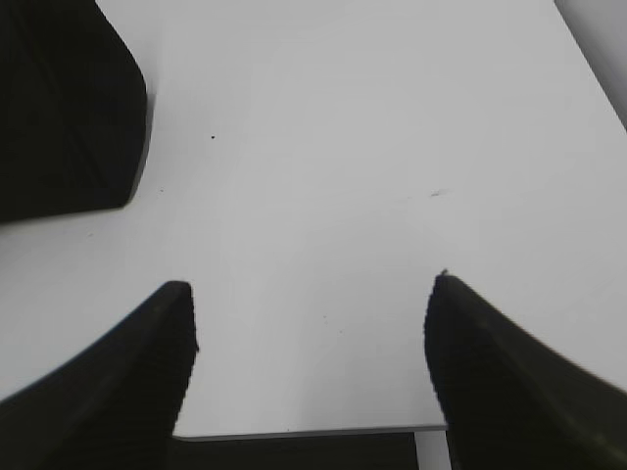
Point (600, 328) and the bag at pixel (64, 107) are 15.9 inches apart.
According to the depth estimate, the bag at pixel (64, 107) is 13.8 inches from the camera.
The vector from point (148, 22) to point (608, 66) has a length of 19.8 inches.
